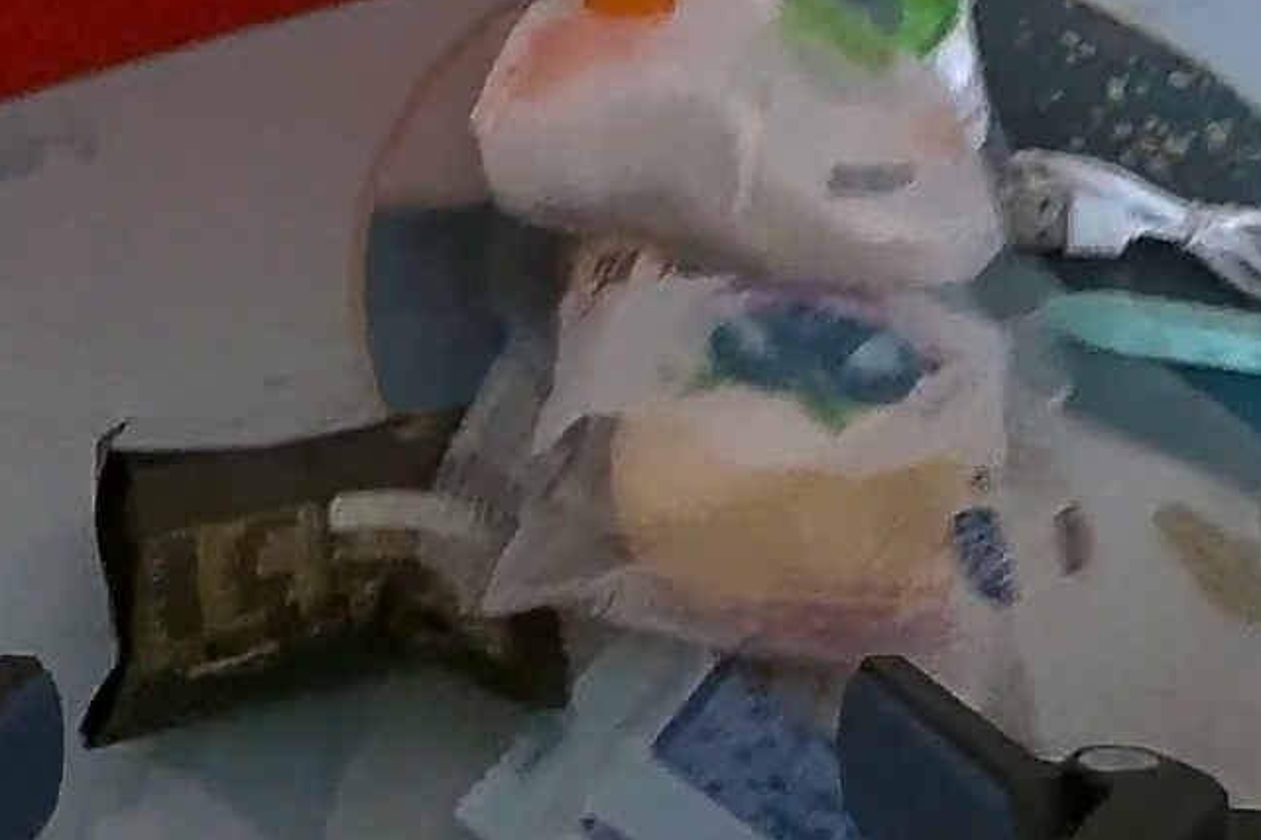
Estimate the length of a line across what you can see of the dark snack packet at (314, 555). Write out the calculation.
True size ≈ 3.6 cm
Endpoints: (305, 439), (325, 684)
Size in the image = √((325 - 305)² + (684 - 439)²) = 246 px
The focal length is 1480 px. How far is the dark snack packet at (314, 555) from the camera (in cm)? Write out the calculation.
Distance = focal length · true size / size in the image = 1480 · 3.6 / 246 = 21.7 cm
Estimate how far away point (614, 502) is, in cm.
21.0
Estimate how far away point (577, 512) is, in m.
0.211
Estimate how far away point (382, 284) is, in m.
0.278
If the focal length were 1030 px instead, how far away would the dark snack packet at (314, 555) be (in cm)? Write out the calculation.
Distance = focal length · true size / size in the image = 1030 · 3.6 / 246 = 15.1 cm
